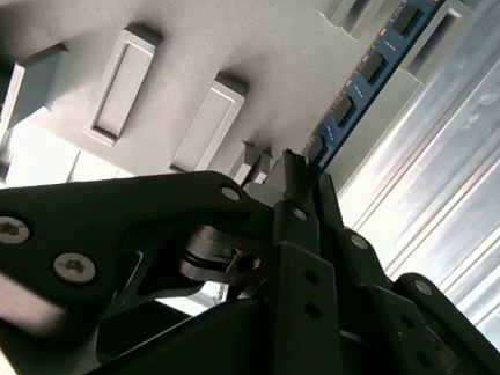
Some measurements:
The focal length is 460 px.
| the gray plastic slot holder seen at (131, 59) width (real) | 17mm |
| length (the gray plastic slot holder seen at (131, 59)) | 60mm |
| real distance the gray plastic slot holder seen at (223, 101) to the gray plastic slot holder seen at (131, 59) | 47mm |
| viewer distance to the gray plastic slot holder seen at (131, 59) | 216mm |
